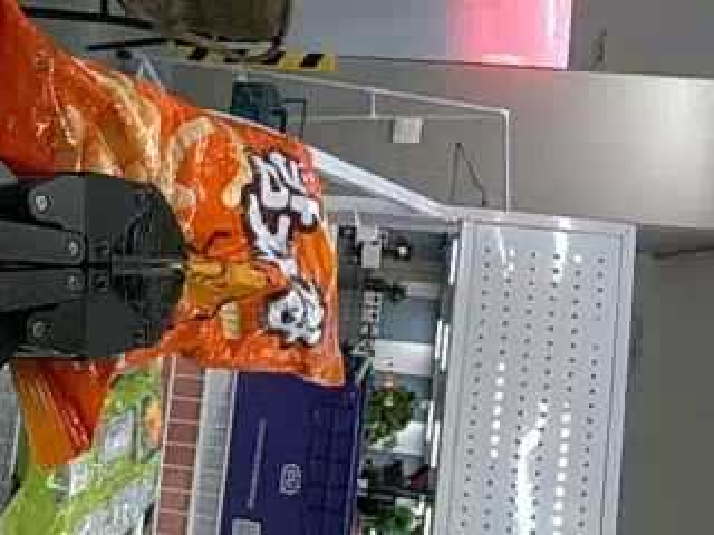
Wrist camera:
> Compute the depth of the surface at (654, 224) in camera coordinates. (Unit: meters)
2.07 m
> what depth is the surface at (686, 471) at
(Unit: meters)
2.35 m
> Can you tell me whether the surface at (266, 462) or the surface at (634, 110) is closer to the camera?
The surface at (266, 462)
> Find the distance between the surface at (516, 150) and the camera. (Unit: meters)
2.14 m
> The surface at (208, 94) is how far from the camera? (Unit: meters)
2.24 m
> The surface at (708, 438) — depth? (Unit: meters)
2.23 m
